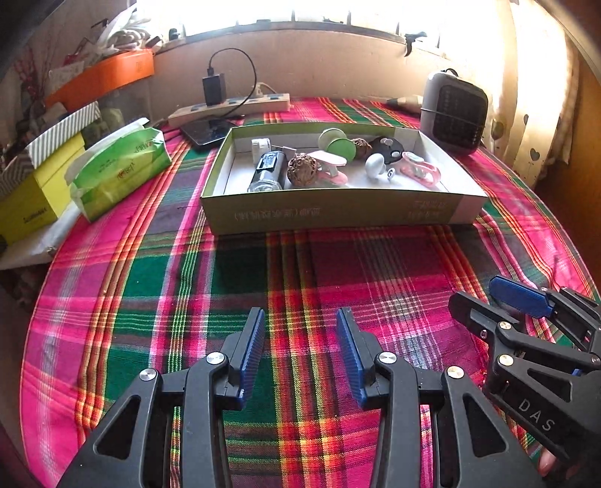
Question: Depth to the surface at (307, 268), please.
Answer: about 6 in

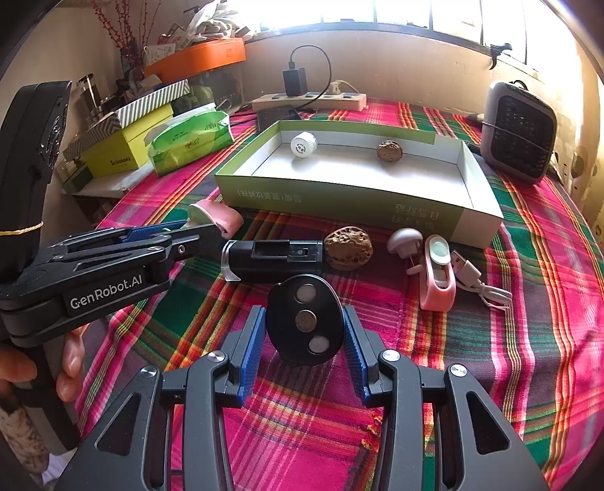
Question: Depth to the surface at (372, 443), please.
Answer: about 3 in

